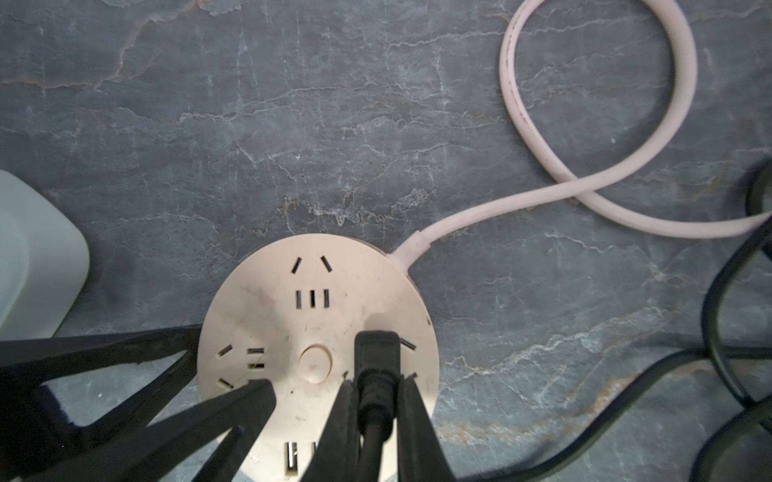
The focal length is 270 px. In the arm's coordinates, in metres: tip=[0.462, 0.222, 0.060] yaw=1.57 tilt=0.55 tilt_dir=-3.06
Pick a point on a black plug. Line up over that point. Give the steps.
Black plug: at (376, 354)
Where the gripper would land: (379, 393)
Gap right in the image ≈ -0.001 m
Gap up in the image ≈ 0.010 m
Image right, in the arm's axes = (cos(yaw), sin(yaw)) = (cos(1.57), sin(1.57)) = (0.001, 1.000)
Image up, in the arm's axes = (-sin(yaw), cos(yaw)) = (-1.000, 0.001)
Move = gap right * image right + gap up * image up = -0.001 * (0.001, 1.000) + 0.010 * (-1.000, 0.001) = (-0.010, -0.001) m
New position = tip + move = (0.462, 0.222) + (-0.010, -0.001) = (0.452, 0.221) m
Length of the move = sqrt((-0.010)^2 + (-0.001)^2) = 0.010 m
Lined up to begin with (within 0.02 m)? 0.010 < 0.02, so yes
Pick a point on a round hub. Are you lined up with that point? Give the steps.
Round hub: at (267, 317)
Where the gripper would land: (379, 393)
Gap right in the image ≈ -0.050 m
Gap up in the image ≈ 0.020 m
Image right, in the arm's axes = (cos(yaw), sin(yaw)) = (cos(1.57), sin(1.57)) = (0.001, 1.000)
Image up, in the arm's axes = (-sin(yaw), cos(yaw)) = (-1.000, 0.001)
Move = gap right * image right + gap up * image up = -0.050 * (0.001, 1.000) + 0.020 * (-1.000, 0.001) = (-0.020, -0.050) m
New position = tip + move = (0.462, 0.222) + (-0.020, -0.050) = (0.442, 0.172) m
Length of the move = sqrt((-0.020)^2 + (-0.050)^2) = 0.054 m
Lined up (within 0.02 m)? 0.054 >= 0.02, so no
